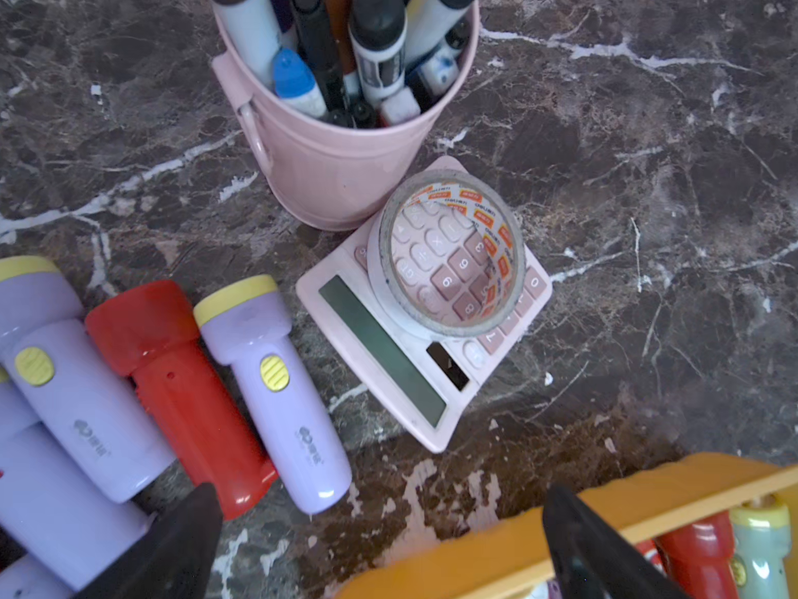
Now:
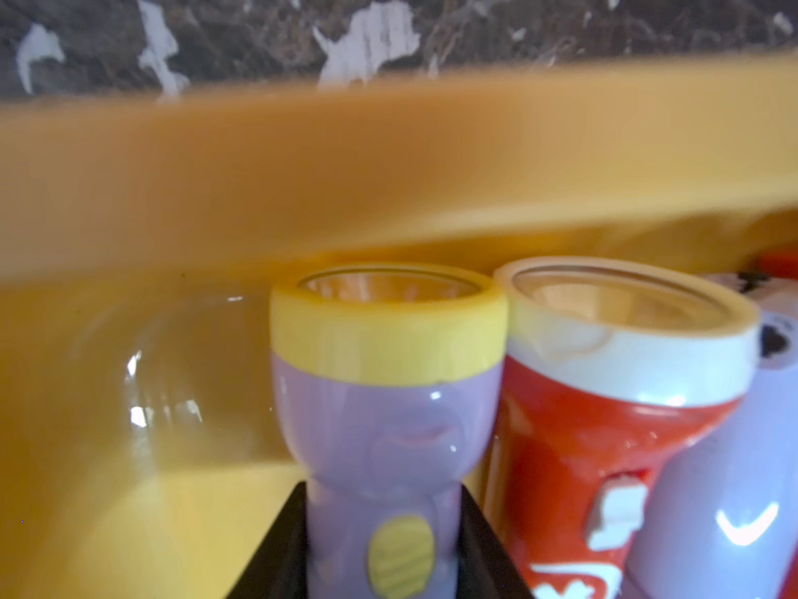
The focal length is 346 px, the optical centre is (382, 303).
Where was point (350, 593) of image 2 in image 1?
out of view
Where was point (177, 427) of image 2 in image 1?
out of view
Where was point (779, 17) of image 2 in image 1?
[558, 425]
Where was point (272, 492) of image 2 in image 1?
out of view
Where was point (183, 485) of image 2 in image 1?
out of view
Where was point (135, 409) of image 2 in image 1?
out of view
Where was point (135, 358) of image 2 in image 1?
out of view
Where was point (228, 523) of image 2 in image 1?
out of view
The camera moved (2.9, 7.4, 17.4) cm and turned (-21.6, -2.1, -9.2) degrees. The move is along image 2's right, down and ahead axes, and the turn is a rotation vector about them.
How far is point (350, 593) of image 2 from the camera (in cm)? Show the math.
Same point in image 1: out of view, so can't triangulate
Estimated depth: about 6.8 cm
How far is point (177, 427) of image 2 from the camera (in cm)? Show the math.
Same point in image 1: out of view, so can't triangulate
Estimated depth: about 9.3 cm
